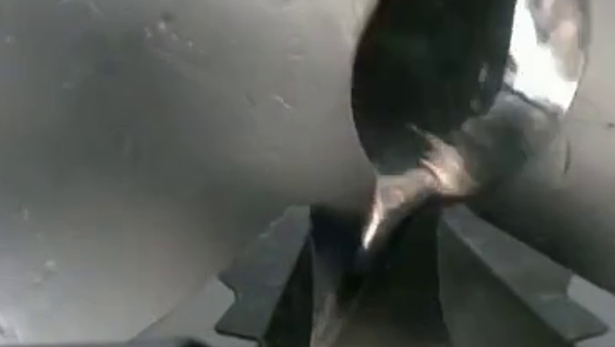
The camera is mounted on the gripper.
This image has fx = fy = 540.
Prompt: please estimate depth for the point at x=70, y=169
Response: 12.1 cm

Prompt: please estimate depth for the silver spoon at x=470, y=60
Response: 9.3 cm

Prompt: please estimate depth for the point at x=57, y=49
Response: 11.9 cm

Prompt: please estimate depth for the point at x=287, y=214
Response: 9.4 cm

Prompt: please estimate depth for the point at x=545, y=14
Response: 9.0 cm

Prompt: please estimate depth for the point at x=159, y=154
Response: 11.5 cm

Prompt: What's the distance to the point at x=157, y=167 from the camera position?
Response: 11.6 cm

